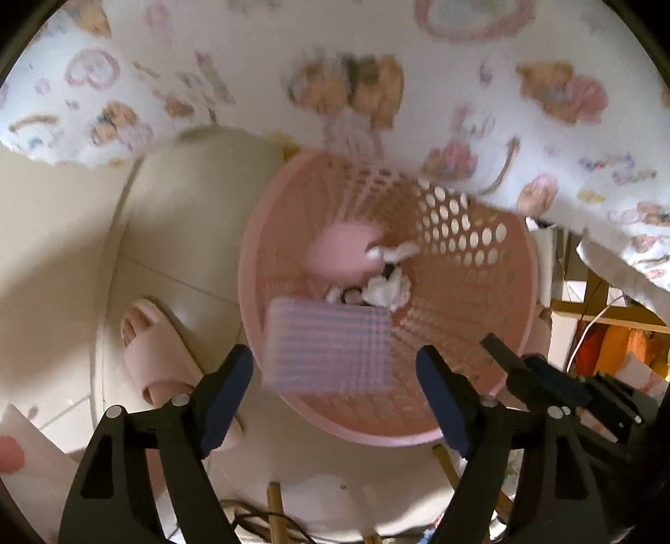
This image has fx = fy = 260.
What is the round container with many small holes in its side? A plastic basket
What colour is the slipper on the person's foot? The slipper is pale pink.
What's the z-distance of the surface at <273, 194> from the camera in centimeters? Roughly is fine. Format: JSON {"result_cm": 15}
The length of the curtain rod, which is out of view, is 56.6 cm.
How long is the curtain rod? The curtain rod is 56.6 cm long.
From this vantage point, how far off is the surface at <265, 133> in centimeters? Roughly is fine. Format: JSON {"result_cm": 9}
Is the surface at <387, 246> more than 23 centimetres from where the picture was taken? Format: JSON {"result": true}
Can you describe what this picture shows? A gripper is held over a round plastic basket with a folded checked cloth and a few small white items in it, with a patterned fabric above and a person's foot on the tiled floor.
